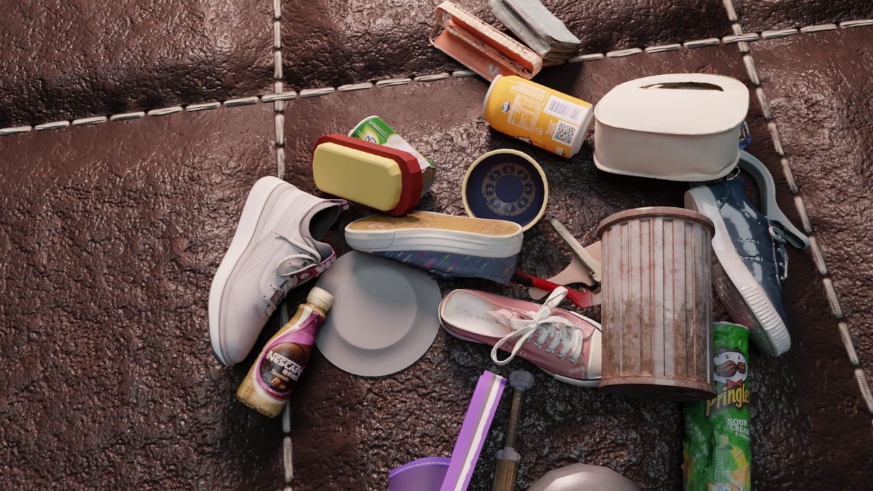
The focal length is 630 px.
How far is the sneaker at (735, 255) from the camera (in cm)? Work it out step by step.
Edge pixels: (715, 182), (779, 356)
True size parallel to the image plane ~ 22.8 cm
Size in the image = sqrt((779 - 715)**2 + (356 - 182)**2) = 185 px
Distance from the camera = focal length * true size / size in the image = 630 * 22.8 / 185 = 77.6 cm
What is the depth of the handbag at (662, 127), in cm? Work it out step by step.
Edge pixels: (594, 113), (747, 113)
True size parallel to the image plane ~ 20.5 cm
Size in the image = 747 - 594 = 153 px
Distance from the camera = focal length * true size / size in the image = 630 * 20.5 / 153 = 84.4 cm
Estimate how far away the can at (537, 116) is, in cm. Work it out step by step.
Edge pixels: (485, 95), (586, 133)
True size parallel to the image plane ~ 15.0 cm
Size in the image = sqrt((586 - 485)**2 + (133 - 95)**2) = 108 px
Distance from the camera = focal length * true size / size in the image = 630 * 15.0 / 108 = 87.5 cm
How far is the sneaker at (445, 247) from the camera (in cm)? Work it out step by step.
Edge pixels: (344, 231), (519, 252)
True size parallel to the image plane ~ 23.1 cm
Size in the image = sqrt((519 - 344)**2 + (252 - 231)**2) = 176 px
Distance from the camera = focal length * true size / size in the image = 630 * 23.1 / 176 = 82.7 cm
